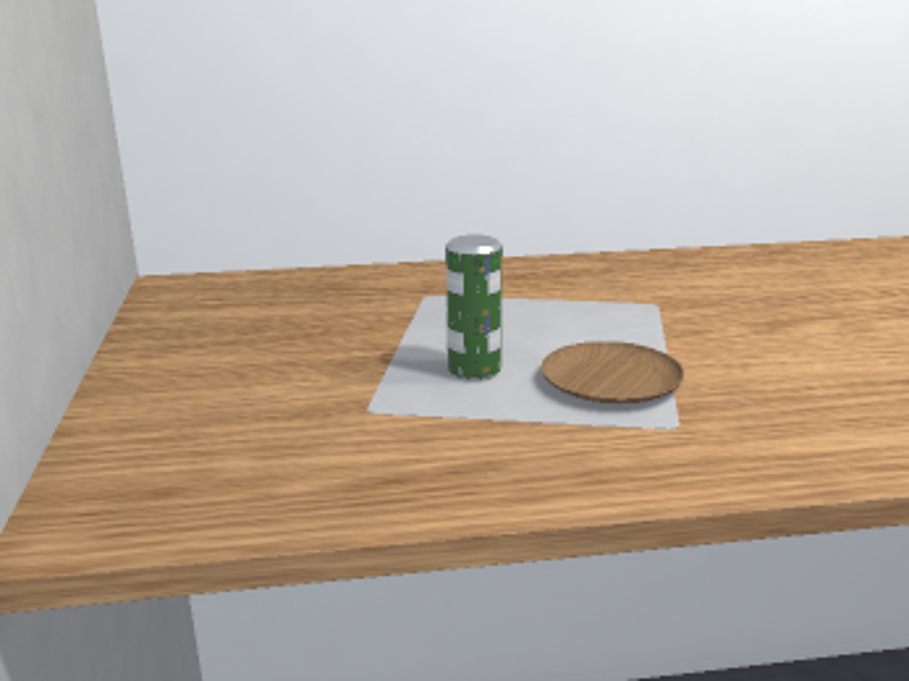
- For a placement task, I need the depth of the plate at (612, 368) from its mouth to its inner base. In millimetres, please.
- 13 mm
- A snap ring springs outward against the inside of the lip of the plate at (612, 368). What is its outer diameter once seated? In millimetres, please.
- 133 mm
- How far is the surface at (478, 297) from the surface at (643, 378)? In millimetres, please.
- 182 mm
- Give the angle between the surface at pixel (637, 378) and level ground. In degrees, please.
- 1 degree
